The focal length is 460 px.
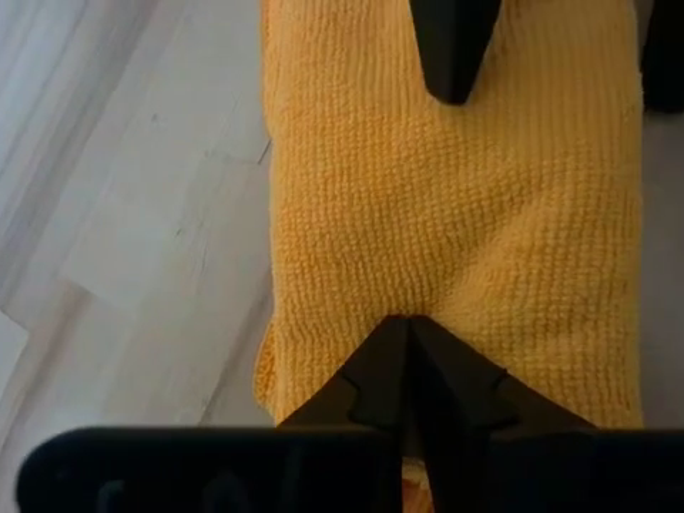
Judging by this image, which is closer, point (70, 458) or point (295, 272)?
point (70, 458)

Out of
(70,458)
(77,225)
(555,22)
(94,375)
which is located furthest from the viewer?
(77,225)

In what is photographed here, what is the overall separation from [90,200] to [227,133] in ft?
0.23

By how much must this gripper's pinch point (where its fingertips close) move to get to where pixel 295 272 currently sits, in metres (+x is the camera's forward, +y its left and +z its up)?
(0.003, 0.028, 0.016)

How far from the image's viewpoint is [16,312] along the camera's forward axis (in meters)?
0.20

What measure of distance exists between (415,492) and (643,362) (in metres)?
0.06

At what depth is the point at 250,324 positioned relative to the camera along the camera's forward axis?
14.6 centimetres

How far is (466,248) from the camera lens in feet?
0.33

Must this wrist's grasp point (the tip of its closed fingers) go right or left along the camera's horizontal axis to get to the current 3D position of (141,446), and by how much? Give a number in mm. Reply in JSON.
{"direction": "left", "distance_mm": 32}

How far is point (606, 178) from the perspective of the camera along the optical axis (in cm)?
8.9

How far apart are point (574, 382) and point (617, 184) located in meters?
0.04

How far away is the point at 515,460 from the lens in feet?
0.16

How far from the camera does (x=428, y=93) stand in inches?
4.09

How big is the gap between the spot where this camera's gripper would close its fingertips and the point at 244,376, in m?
0.06

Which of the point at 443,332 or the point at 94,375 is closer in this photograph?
the point at 443,332

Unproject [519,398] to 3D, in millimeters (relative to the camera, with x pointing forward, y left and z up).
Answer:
(64, -25, -20)

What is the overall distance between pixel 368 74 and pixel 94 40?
0.17 meters

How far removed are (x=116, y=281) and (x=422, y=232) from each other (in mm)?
126

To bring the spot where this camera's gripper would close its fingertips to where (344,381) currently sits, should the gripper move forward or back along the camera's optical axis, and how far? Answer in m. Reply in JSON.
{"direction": "back", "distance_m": 0.037}

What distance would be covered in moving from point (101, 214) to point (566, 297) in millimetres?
173

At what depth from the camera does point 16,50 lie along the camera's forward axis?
248 millimetres

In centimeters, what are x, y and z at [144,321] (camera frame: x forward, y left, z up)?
(16.5, 6.9, -2.3)

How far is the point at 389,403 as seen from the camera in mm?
64

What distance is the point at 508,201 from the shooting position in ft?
0.31

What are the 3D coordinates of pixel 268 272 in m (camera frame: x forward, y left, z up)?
(0.147, 0.023, -0.005)

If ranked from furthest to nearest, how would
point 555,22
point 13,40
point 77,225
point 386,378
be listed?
point 13,40
point 77,225
point 555,22
point 386,378
